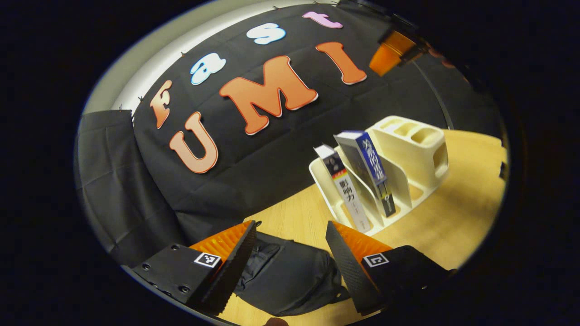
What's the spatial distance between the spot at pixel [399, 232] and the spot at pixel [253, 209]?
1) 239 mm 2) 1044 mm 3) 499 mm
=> 3)
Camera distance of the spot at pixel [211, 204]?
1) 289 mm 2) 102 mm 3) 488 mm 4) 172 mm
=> 3)
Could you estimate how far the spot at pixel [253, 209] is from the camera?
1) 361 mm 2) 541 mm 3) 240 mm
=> 2)
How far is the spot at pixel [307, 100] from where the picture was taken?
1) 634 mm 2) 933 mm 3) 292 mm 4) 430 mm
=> 4)
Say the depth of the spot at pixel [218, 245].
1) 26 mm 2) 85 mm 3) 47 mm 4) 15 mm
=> 2)
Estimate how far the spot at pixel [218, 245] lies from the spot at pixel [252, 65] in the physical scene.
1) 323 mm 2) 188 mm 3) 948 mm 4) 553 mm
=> 4)
